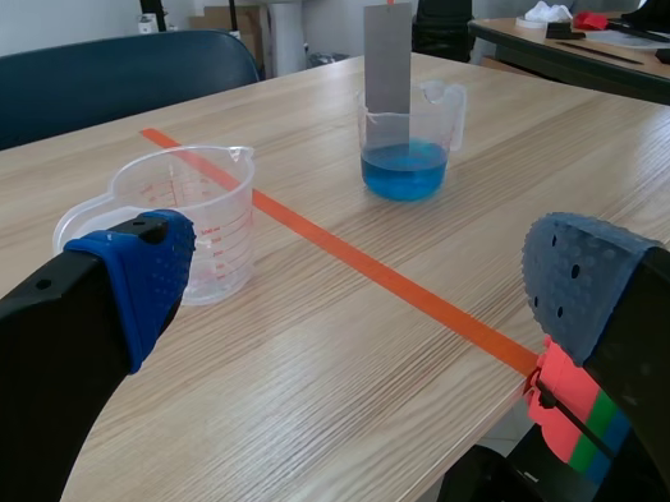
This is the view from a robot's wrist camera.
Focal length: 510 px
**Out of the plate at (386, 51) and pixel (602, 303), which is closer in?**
pixel (602, 303)

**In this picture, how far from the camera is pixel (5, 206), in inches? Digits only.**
18.2

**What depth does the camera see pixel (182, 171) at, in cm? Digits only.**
35.5

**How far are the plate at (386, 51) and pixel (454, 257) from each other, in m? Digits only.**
0.174

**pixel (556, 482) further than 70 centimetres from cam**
no

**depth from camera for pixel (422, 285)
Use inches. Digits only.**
14.3

